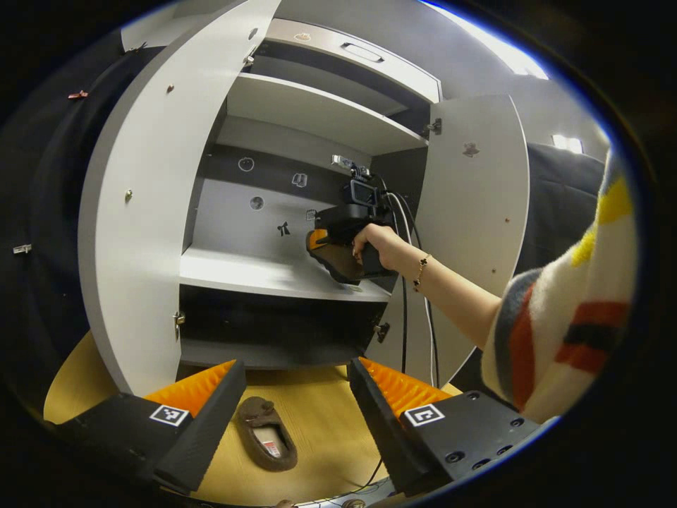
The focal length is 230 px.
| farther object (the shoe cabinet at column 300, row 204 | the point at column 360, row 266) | shoe cabinet at column 300, row 204 |
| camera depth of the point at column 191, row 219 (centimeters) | 45 |
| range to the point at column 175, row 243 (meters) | 0.25 |
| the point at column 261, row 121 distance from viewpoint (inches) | 21 |
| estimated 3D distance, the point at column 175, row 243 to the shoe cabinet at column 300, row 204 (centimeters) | 44 |
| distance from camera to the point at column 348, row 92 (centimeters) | 55 |
